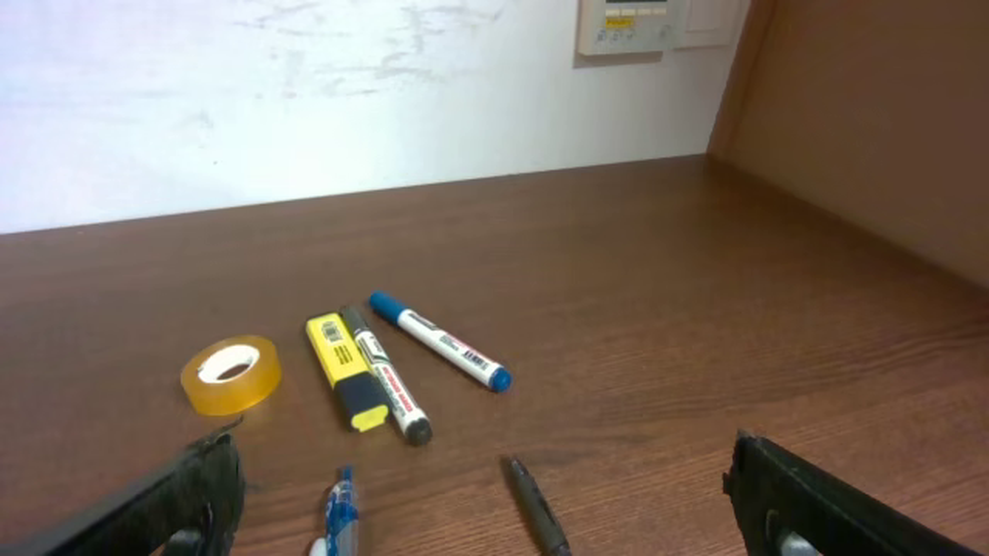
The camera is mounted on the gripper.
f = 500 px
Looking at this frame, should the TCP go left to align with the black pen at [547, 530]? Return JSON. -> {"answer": false}
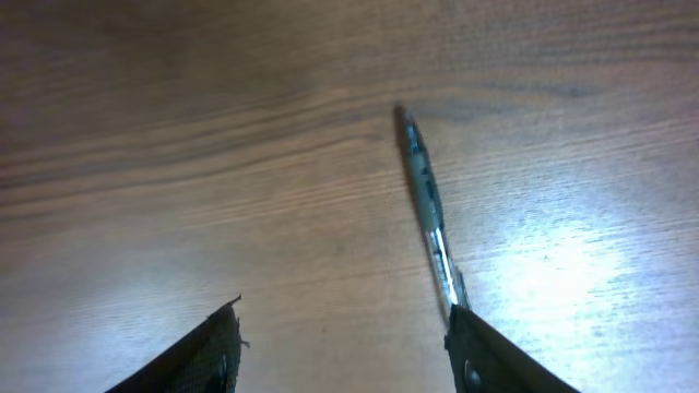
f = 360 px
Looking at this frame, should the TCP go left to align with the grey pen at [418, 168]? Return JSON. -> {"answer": false}
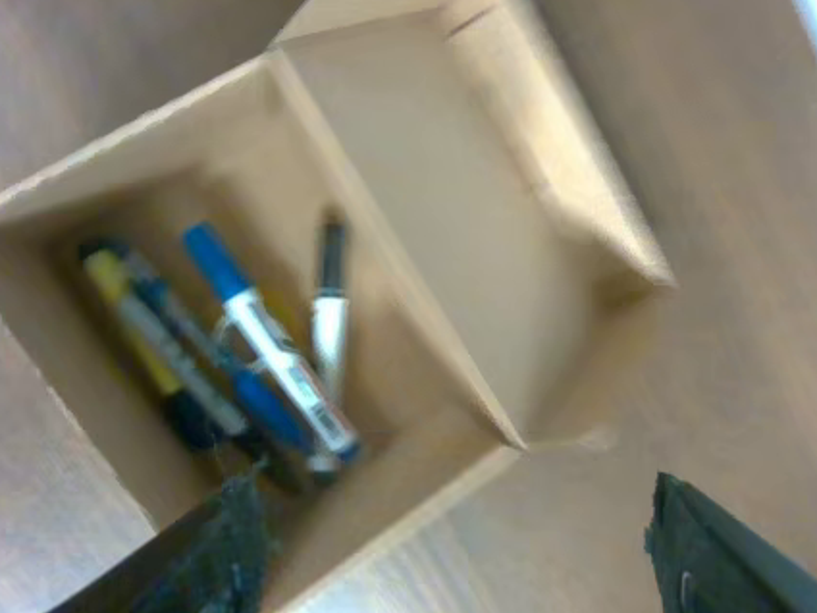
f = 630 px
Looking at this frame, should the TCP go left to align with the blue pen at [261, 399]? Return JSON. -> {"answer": true}
